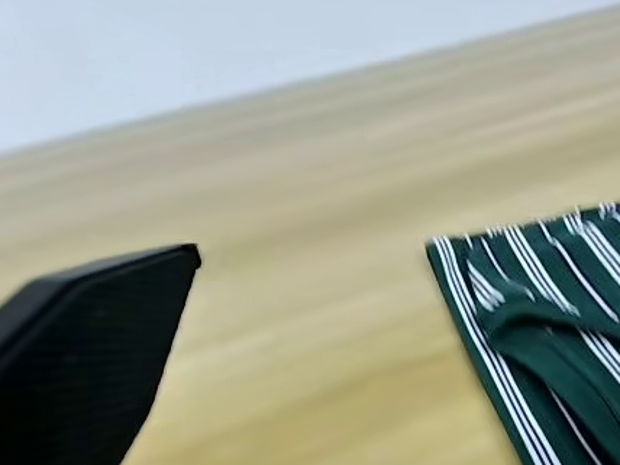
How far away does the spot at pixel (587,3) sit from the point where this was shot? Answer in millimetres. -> It's 630 millimetres away.
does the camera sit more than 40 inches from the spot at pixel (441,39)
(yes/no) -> no
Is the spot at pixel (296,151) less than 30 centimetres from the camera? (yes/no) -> no
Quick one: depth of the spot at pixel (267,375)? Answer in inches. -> 9.6 inches.
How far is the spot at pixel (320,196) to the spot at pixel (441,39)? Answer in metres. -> Around 0.394 metres, point to point.
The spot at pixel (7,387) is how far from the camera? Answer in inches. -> Estimated at 2.2 inches.
